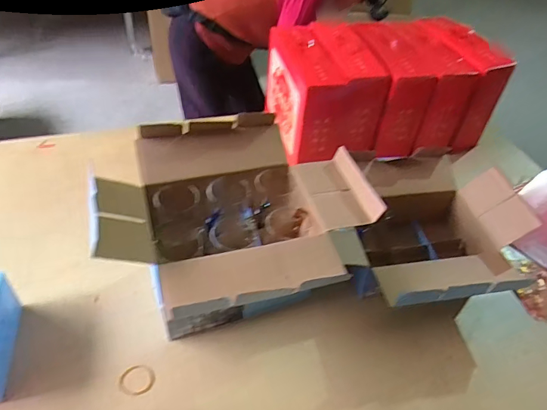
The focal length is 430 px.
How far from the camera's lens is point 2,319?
29.68 inches

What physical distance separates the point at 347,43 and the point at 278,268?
29.17 inches

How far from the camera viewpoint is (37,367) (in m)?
0.79

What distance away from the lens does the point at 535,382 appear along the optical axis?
892 millimetres

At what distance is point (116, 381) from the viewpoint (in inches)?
30.41

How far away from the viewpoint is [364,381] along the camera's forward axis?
0.80m

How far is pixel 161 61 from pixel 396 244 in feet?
7.11

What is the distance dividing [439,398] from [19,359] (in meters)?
0.77

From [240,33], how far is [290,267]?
1.11 metres

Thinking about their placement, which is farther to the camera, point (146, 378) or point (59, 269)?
point (59, 269)

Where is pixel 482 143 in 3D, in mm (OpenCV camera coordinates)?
(630, -184, 1289)

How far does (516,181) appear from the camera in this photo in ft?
4.22

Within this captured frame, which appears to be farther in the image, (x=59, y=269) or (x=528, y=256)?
(x=528, y=256)

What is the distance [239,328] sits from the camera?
2.829 ft

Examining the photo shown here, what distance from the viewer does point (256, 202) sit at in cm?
84.1

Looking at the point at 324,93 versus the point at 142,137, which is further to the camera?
the point at 324,93

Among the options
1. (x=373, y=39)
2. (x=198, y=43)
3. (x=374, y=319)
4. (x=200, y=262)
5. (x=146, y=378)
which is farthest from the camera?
(x=198, y=43)

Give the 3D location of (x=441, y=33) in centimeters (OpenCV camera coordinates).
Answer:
(50.3, -51.4, 128.6)

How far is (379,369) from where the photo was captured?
81.3cm

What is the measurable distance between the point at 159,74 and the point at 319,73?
193.8 centimetres

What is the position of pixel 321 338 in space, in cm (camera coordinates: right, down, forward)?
(9.6, 26.4, 85.1)

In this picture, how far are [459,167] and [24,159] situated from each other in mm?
1236

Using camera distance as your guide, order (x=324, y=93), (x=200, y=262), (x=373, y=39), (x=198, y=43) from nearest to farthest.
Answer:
(x=200, y=262), (x=324, y=93), (x=373, y=39), (x=198, y=43)
